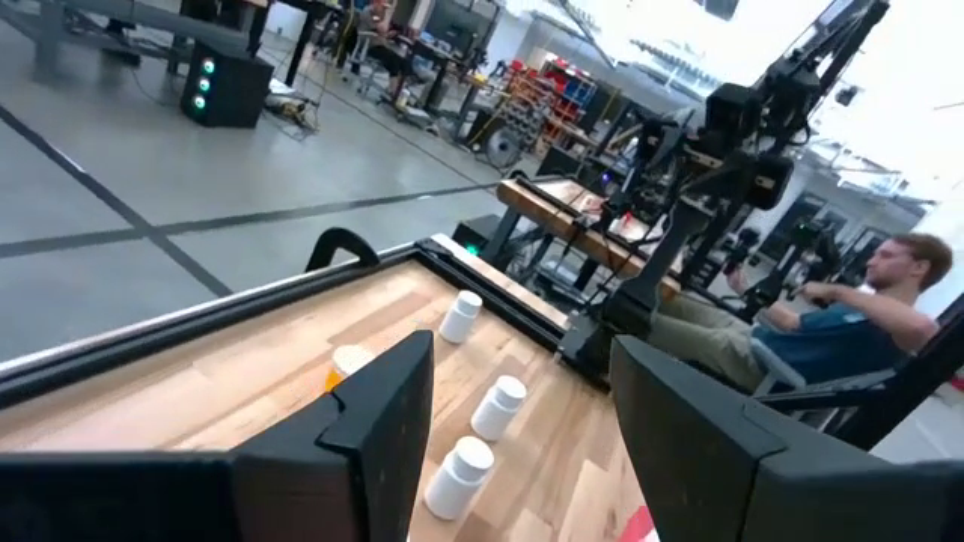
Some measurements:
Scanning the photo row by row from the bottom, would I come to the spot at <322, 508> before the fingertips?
Yes.
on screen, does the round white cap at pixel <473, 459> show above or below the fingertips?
Below.
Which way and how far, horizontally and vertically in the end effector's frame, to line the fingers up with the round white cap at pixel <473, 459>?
Left: 2.1 cm, then down: 24.2 cm.
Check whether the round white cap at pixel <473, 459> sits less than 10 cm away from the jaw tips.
No.
